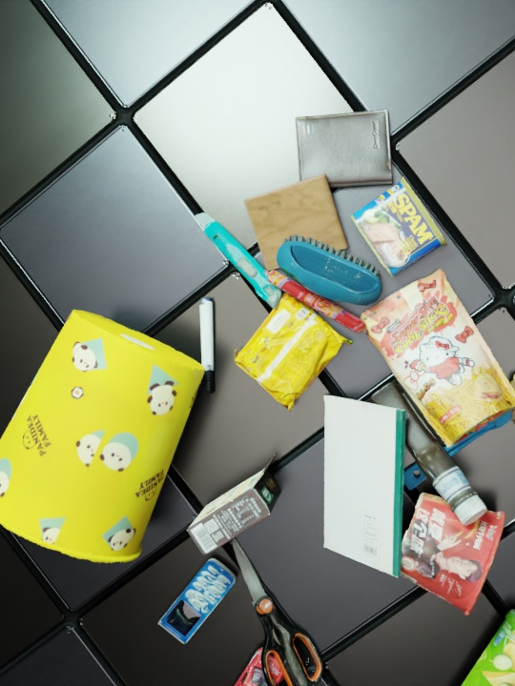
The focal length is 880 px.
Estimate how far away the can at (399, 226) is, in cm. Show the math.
Edge pixels: (377, 196), (418, 260)
Real size across the line of sight ≈ 9.6 cm
Apparent size = √((418 - 377)² + (260 - 196)²) = 76 px
Distance = focal length × real size / apparent size = 880 × 9.6 / 76 = 111.2 cm
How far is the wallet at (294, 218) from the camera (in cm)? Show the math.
Edge pixels: (256, 236), (337, 211)
Real size across the line of sight ≈ 11.1 cm
Apparent size = √((337 - 256)² + (236 - 211)²) = 85 px
Distance = focal length × real size / apparent size = 880 × 11.1 / 85 = 114.9 cm
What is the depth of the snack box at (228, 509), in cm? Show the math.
Edge pixels: (191, 539), (277, 483)
Real size across the line of sight ≈ 13.3 cm
Apparent size = √((277 - 191)² + (539 - 483)²) = 103 px
Distance = focal length × real size / apparent size = 880 × 13.3 / 103 = 113.6 cm
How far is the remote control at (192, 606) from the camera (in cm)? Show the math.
Edge pixels: (226, 565), (171, 635)
Real size across the line of sight ≈ 12.2 cm
Apparent size = √((226 - 171)² + (635 - 565)²) = 89 px
Distance = focal length × real size / apparent size = 880 × 12.2 / 89 = 120.6 cm
